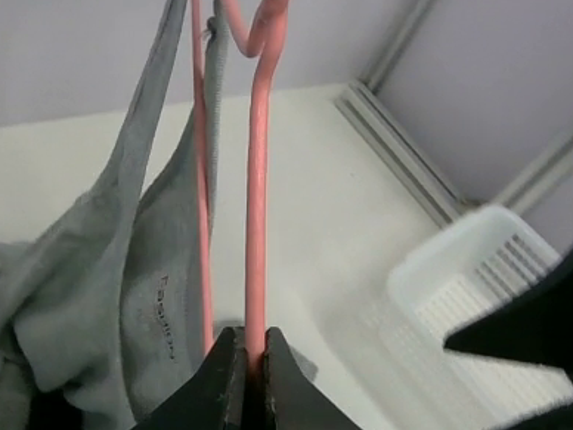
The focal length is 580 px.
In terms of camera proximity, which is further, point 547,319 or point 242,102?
point 242,102

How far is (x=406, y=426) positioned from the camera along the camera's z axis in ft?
2.04

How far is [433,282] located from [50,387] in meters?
0.48

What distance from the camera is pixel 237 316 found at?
629mm

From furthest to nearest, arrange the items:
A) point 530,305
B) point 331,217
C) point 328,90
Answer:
point 328,90
point 331,217
point 530,305

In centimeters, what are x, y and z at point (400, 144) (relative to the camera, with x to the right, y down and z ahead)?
(17.0, -10.5, 89.0)

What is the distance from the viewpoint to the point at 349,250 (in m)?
0.76

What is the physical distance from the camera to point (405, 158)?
0.88 meters

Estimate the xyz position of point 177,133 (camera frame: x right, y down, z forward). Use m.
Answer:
(-0.145, -0.107, 0.772)

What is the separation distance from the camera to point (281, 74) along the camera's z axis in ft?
2.92

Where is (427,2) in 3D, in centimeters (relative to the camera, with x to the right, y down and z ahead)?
(20.7, -31.2, 89.6)

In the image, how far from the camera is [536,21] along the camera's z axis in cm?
78.5

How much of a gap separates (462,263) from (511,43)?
304 millimetres

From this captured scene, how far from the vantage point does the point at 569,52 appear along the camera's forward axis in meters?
0.76

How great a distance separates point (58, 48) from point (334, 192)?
15.57 inches

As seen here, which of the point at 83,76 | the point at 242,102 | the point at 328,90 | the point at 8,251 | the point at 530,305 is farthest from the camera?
the point at 328,90

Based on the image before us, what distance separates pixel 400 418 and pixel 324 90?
54.1 cm

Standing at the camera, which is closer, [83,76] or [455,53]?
[83,76]

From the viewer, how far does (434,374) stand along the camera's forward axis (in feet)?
2.01

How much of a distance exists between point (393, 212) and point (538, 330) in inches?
18.96

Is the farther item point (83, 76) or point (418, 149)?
point (418, 149)

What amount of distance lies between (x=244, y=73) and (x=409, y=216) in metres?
0.31

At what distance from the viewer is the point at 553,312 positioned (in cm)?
35.7
